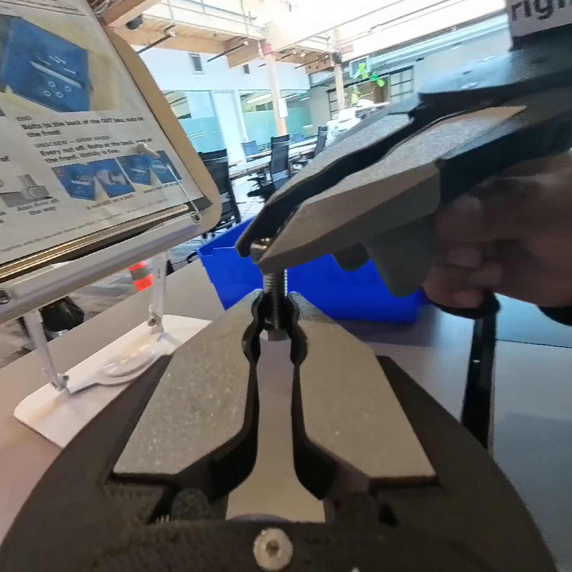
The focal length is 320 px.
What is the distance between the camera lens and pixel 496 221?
14.3 cm

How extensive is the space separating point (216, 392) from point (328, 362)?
32 mm

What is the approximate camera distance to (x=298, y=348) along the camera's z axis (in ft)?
0.350

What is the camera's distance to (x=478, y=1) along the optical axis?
554.7 centimetres

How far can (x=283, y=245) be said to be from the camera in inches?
4.52

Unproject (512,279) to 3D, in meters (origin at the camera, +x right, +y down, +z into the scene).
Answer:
(0.120, -0.002, 0.177)

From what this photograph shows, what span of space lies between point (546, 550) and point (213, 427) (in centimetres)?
6.4

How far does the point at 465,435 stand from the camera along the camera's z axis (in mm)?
70

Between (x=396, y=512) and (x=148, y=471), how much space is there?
0.048 m

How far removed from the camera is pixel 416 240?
0.136 m

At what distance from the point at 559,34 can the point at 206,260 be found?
0.367 m

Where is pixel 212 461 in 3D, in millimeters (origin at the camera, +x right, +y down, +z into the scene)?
(-15, 37, 62)

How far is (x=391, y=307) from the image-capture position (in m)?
0.358

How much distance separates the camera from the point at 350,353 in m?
0.095

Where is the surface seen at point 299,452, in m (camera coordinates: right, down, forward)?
(0.003, 0.039, 0.071)

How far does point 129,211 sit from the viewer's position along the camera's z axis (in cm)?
32.3
